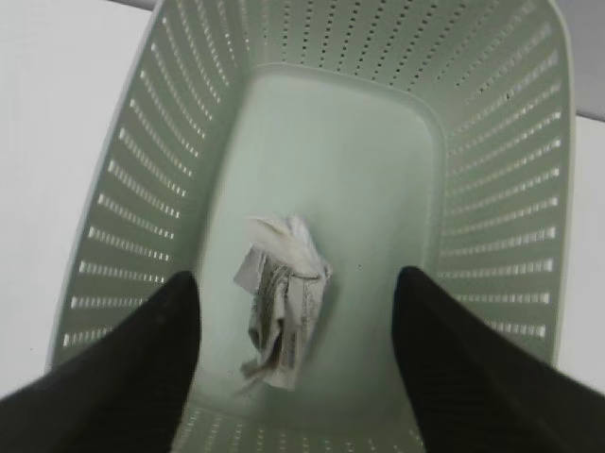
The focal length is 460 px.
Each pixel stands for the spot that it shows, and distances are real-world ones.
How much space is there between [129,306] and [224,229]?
0.07 m

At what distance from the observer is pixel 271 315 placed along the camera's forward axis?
0.20m

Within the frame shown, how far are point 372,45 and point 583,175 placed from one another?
13.8 centimetres

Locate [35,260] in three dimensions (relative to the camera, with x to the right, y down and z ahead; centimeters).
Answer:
(-12.5, 2.4, 21.8)

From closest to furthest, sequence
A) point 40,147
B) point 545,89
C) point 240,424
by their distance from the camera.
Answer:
point 545,89 < point 240,424 < point 40,147

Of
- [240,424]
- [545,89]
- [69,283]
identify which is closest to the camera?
[69,283]

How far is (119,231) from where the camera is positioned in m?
0.16

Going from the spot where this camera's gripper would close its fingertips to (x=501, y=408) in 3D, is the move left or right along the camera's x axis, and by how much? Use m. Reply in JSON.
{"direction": "right", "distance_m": 0.029}

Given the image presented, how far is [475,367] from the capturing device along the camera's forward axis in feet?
0.25

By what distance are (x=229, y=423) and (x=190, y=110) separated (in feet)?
0.45

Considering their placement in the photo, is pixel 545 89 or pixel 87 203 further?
pixel 545 89

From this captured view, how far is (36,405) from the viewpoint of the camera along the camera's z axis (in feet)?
0.22

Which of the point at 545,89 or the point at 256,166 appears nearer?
the point at 545,89

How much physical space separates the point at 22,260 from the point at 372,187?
17.2 cm

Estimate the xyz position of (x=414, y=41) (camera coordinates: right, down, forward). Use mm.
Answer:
(50, -76, 211)

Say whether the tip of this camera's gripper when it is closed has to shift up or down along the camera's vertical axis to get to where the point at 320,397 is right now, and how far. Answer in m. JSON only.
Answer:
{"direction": "down", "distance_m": 0.063}

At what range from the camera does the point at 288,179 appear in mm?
239

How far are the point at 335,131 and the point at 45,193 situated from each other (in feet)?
0.48

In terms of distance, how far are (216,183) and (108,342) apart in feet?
0.50

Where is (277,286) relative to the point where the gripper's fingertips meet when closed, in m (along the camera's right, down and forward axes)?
(-0.011, 0.009, 0.086)

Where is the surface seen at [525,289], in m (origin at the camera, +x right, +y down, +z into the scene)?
(0.083, 0.030, 0.175)

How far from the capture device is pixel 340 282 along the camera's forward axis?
23.0 centimetres

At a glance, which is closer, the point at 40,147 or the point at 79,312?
the point at 79,312

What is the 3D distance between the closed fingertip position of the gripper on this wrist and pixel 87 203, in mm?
76

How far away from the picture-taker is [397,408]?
8.68 inches

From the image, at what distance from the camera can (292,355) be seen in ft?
0.68

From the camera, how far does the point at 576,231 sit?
0.25 m
